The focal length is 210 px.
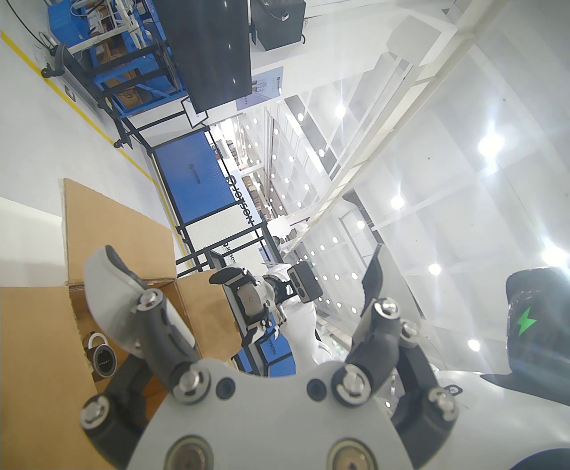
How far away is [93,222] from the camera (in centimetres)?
25.6

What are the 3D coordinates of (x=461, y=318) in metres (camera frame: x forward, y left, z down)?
(4.373, -4.083, 1.720)

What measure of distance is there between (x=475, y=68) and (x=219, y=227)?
16.638ft

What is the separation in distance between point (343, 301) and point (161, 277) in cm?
732.6

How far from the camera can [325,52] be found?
10.600 feet

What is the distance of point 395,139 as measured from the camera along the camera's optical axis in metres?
4.665

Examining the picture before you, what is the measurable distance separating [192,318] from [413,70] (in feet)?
17.013

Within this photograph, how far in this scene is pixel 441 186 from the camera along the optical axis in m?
4.078

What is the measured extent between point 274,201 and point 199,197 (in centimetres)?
374.3

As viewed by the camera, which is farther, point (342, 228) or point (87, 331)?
point (342, 228)

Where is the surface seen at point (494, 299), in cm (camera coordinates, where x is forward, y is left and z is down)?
(378.9, -425.9, 115.8)

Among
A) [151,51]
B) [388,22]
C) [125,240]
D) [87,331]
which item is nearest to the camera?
[125,240]

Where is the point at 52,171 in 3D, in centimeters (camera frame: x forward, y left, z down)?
(120.3, 133.6, -41.3)

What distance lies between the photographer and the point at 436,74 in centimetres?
371.0

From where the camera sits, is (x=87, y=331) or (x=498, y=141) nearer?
(x=87, y=331)

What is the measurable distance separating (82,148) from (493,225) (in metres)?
5.867

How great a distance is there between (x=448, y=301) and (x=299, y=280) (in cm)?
584.2

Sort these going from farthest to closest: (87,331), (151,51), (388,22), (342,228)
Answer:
(342,228), (388,22), (151,51), (87,331)

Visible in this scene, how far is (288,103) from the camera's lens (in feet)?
17.154

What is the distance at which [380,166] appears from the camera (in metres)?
5.102

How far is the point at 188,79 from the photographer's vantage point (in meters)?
2.203

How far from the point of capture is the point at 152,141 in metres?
3.331

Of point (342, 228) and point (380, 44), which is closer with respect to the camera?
point (380, 44)
